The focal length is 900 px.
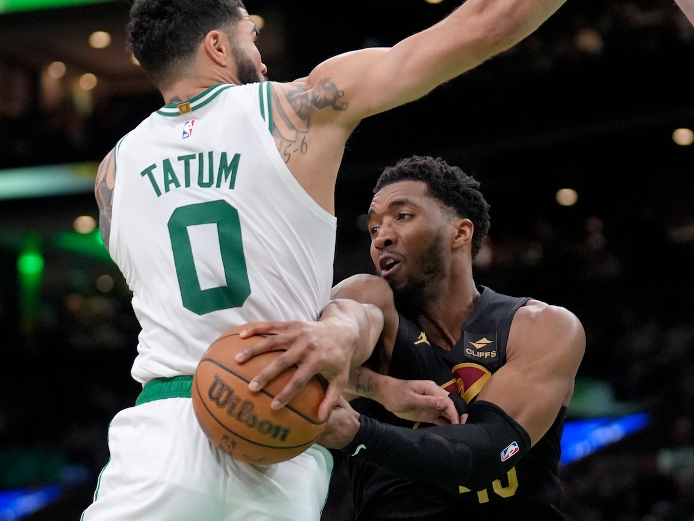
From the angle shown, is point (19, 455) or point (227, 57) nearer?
point (227, 57)

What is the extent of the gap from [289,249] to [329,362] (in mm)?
450

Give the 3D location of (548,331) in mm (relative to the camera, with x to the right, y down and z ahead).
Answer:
(894, 317, 3978)

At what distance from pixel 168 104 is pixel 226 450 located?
135 centimetres

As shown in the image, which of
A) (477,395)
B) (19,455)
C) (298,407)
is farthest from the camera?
(19,455)

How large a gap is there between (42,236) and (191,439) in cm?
1679

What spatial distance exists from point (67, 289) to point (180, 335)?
15889 millimetres

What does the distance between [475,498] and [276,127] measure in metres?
1.84

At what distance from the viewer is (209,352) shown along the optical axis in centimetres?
268

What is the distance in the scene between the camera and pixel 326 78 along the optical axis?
3.02 m

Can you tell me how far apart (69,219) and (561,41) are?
10132 mm

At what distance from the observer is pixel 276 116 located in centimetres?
302

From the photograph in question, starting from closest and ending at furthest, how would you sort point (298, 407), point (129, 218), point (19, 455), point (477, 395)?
point (298, 407) → point (129, 218) → point (477, 395) → point (19, 455)

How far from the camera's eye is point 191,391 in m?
2.79

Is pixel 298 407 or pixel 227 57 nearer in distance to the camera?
pixel 298 407

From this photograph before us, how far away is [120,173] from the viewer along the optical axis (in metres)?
3.20

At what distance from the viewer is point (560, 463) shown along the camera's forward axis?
11.2m

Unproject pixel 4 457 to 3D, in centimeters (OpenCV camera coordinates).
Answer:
(-536, 308, 1415)

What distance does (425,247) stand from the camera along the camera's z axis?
4.26m

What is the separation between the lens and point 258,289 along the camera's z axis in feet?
9.55

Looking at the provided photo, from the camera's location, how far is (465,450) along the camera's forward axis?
132 inches

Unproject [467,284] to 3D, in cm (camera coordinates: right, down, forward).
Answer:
(59, 12, 440)

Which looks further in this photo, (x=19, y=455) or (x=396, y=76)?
(x=19, y=455)
